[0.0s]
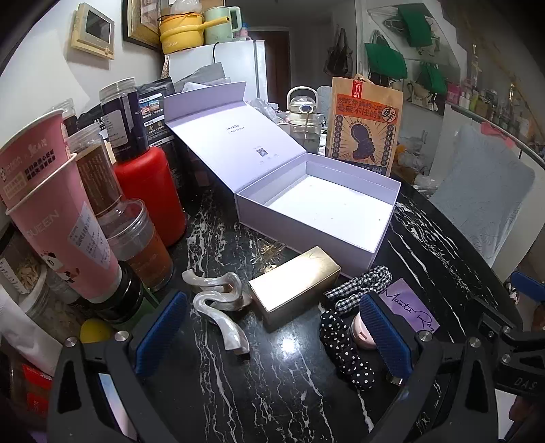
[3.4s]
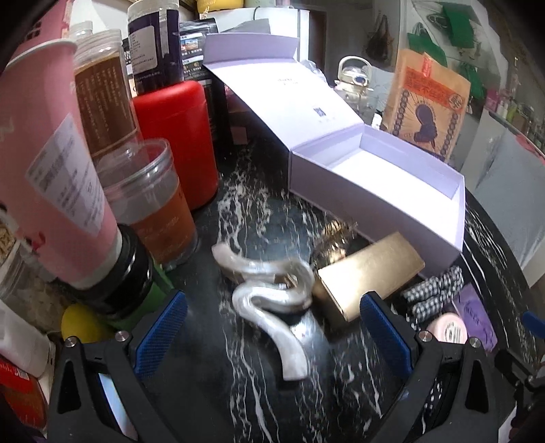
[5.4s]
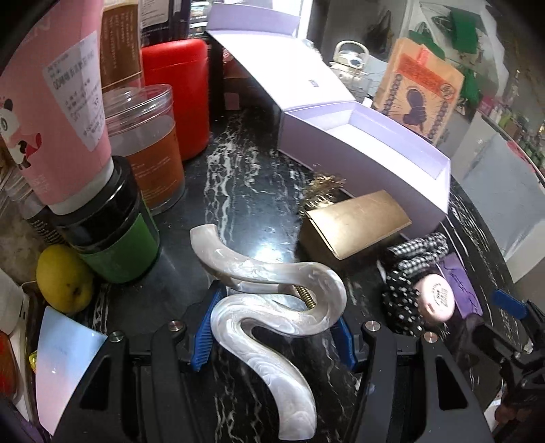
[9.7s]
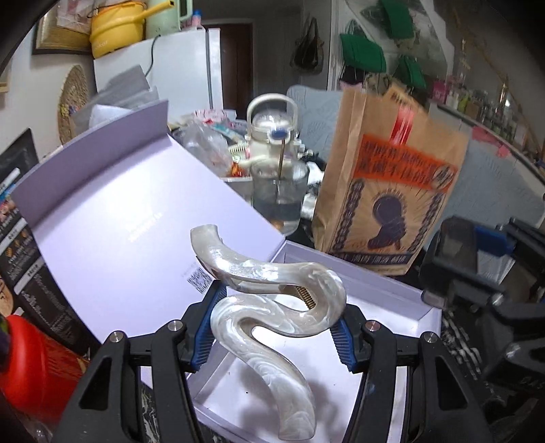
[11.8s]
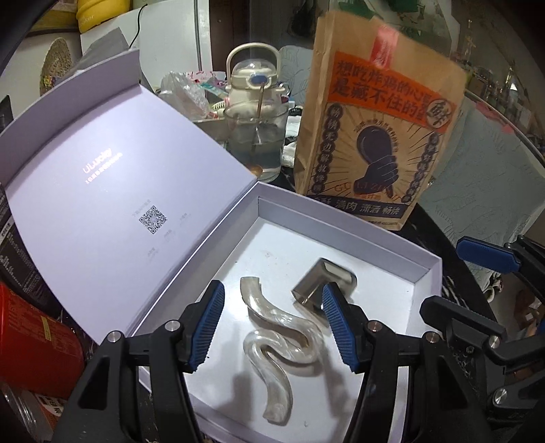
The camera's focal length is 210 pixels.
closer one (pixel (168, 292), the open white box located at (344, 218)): pixel (168, 292)
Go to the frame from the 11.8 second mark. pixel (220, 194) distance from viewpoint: 7.6 in
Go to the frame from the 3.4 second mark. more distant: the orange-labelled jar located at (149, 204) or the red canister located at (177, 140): the red canister
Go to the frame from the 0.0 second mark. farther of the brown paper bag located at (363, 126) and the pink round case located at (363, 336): the brown paper bag
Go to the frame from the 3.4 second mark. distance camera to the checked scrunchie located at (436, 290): 5.8 in
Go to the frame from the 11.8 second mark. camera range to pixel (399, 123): 5.8 in
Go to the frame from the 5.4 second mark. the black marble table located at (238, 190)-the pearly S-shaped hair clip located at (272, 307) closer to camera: the pearly S-shaped hair clip
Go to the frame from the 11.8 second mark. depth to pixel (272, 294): 7.9 in
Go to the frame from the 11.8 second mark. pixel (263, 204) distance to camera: 9.5 in
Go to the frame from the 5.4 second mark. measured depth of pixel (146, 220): 5.2 in
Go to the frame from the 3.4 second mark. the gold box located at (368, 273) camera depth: 5.9 in
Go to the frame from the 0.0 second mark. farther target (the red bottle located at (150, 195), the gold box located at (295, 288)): the red bottle
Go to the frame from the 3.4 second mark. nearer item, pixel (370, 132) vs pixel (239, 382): pixel (239, 382)
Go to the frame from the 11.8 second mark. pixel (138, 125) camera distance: 6.6 in
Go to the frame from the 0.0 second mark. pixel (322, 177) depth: 17.7 in
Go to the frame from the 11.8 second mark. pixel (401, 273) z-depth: 8.0 in
